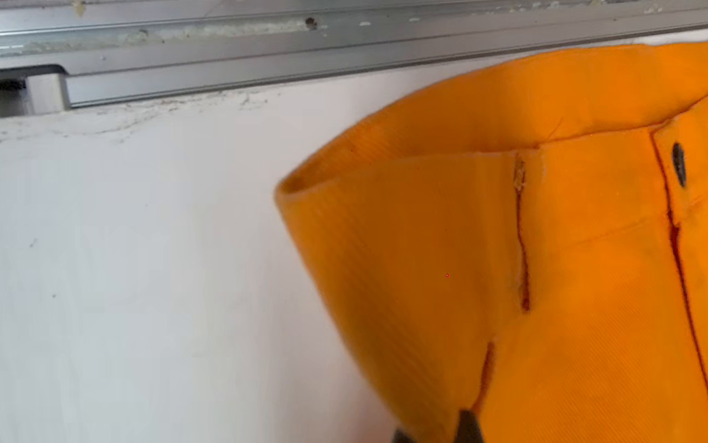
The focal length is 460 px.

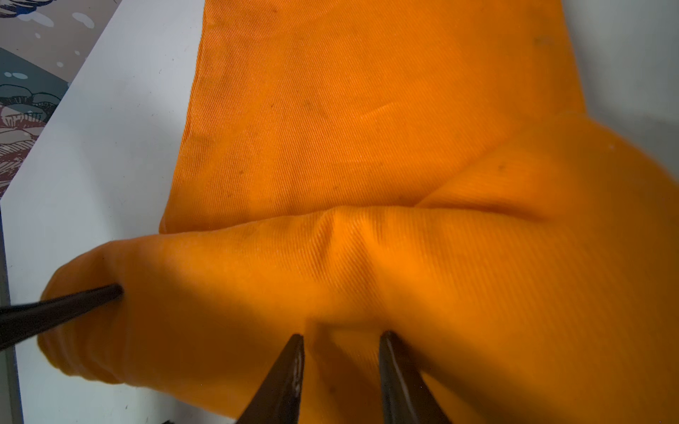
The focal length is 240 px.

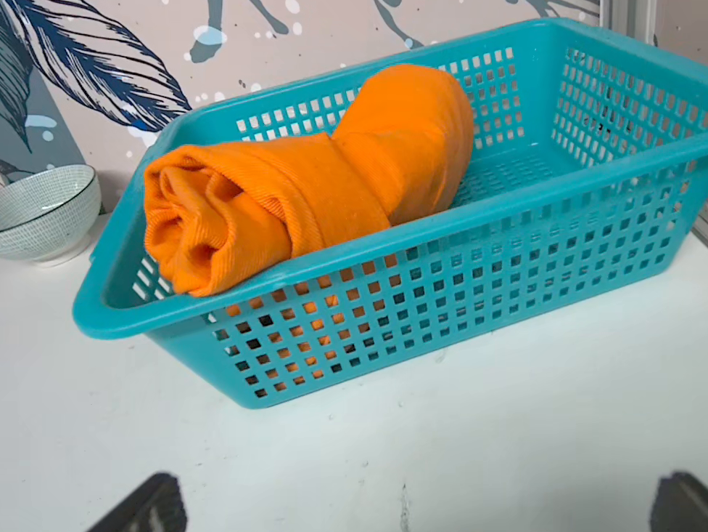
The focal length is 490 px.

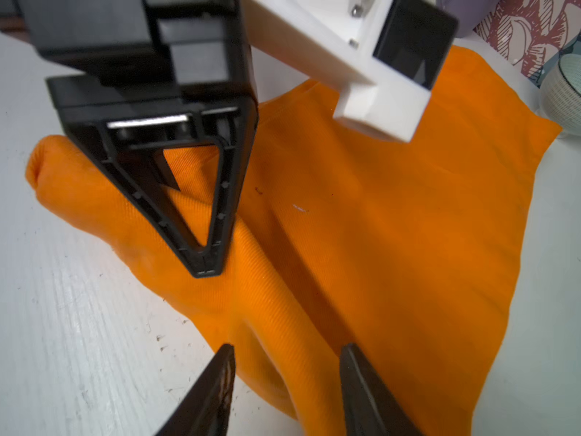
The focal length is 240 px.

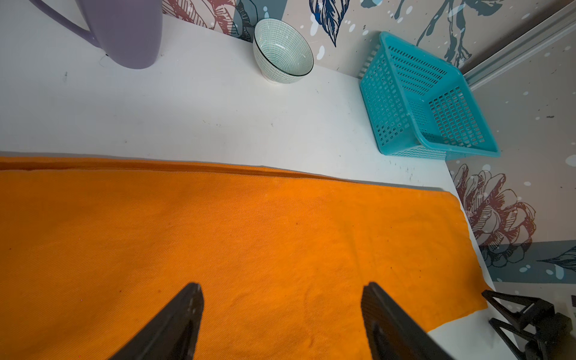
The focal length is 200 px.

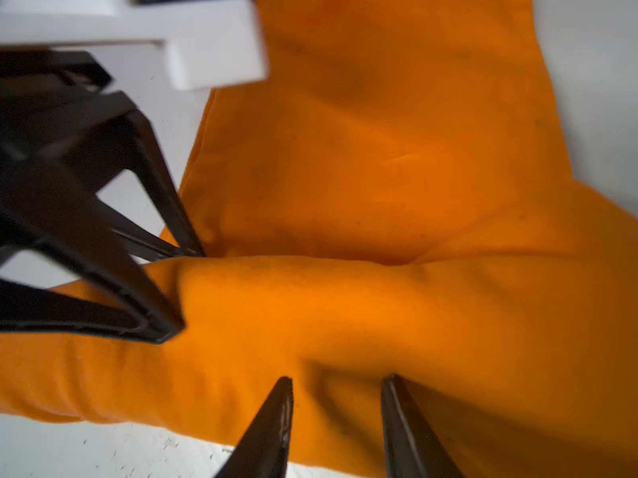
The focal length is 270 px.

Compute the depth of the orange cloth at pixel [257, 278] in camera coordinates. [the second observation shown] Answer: ~10.8 cm.
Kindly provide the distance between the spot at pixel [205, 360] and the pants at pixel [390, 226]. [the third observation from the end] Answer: ~17.4 cm.
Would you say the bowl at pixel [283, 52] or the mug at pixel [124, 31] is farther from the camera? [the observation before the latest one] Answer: The bowl.
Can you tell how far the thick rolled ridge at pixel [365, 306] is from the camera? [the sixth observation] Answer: ~10.1 cm.
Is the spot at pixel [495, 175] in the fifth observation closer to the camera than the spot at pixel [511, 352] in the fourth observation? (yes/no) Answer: No.
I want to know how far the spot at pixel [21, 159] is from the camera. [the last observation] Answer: ~7.2 cm.
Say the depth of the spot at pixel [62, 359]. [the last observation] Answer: ~13.0 cm.
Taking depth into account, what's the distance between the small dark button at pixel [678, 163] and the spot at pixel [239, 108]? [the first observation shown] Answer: ~19.1 cm.
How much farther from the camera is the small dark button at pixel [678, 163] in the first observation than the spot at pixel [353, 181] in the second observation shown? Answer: 6.7 cm.
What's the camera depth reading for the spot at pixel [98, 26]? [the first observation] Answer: ~20.7 cm.
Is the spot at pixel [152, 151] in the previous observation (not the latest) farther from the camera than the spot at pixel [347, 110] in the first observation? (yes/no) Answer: Yes.
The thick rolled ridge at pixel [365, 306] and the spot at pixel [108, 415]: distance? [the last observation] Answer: ~12.9 cm.
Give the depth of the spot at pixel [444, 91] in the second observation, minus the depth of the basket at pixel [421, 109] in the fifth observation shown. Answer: -48.9 cm.
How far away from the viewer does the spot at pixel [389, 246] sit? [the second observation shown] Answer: ~8.5 cm.
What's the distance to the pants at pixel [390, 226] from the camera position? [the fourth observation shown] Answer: ~21.8 cm.
